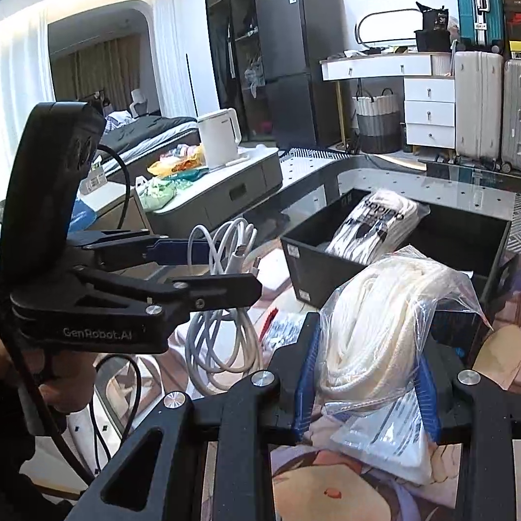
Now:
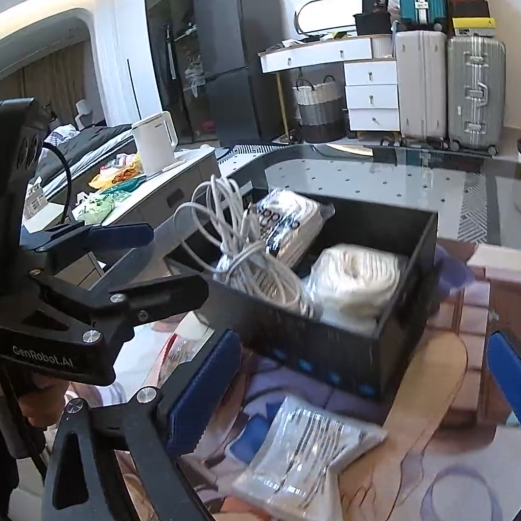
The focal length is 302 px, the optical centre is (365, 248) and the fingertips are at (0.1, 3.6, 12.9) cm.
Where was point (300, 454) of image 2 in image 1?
[394, 412]
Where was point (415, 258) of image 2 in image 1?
[497, 259]
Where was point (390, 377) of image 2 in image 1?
[473, 350]
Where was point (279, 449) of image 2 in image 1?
[375, 408]
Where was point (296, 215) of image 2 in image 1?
[399, 210]
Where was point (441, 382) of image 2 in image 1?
[507, 361]
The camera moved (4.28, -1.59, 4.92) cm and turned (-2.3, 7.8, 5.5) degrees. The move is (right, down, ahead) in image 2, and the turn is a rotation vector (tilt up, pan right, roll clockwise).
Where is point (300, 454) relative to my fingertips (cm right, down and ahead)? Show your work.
Match in image 1: (394, 412)
Lens distortion: too large to triangulate
Depth ≈ 14.0 cm
Right of the camera ≈ -3.7 cm
Down from the camera ≈ 11.8 cm
Offset = (right, down, depth) - fingertips = (-3.7, 11.8, 14.0) - (0.1, 3.6, 12.9) = (-3.8, 8.2, 1.1) cm
Between the fingers? no
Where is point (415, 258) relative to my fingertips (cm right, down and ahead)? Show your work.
Match in image 1: (497, 259)
Lens distortion: too large to triangulate
Depth ≈ 17.5 cm
Right of the camera = (x - centre x) · depth / focal length = (415 - 365) · 17.5 / 302 = 2.9 cm
Down from the camera = (y - centre y) · depth / focal length = (258 - 248) · 17.5 / 302 = 0.6 cm
Offset = (right, down, depth) - fingertips = (2.9, 0.6, 17.5) - (0.1, 3.6, 12.9) = (2.8, -3.0, 4.6) cm
Between the fingers? no
